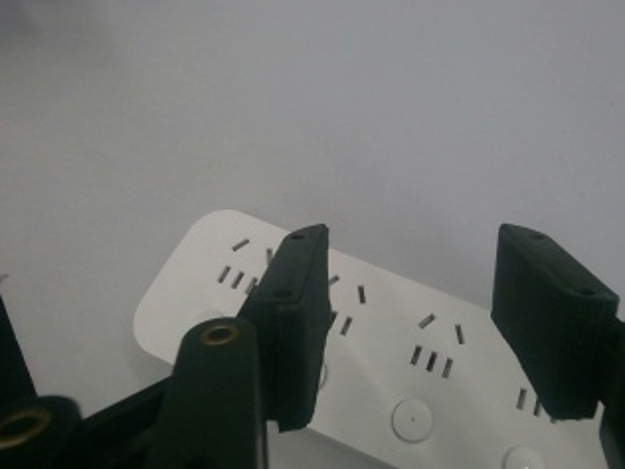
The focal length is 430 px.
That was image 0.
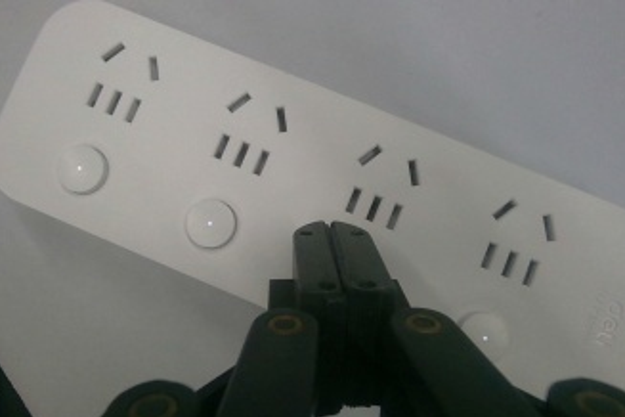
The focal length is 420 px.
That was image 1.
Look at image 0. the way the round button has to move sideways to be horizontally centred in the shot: left.
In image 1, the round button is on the left.
